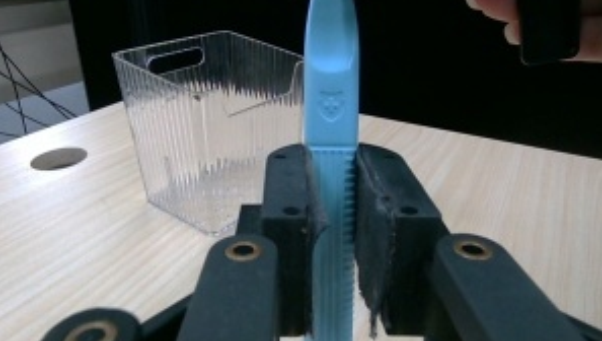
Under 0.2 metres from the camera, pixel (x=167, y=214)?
No.

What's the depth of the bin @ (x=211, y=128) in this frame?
0.263 metres.

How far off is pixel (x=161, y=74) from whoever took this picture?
0.324 metres.

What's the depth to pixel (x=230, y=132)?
0.276 metres.

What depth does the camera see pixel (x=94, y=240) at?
0.298 metres.

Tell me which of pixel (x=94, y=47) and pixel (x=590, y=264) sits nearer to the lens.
Pixel (x=590, y=264).

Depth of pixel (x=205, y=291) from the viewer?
0.060 metres.

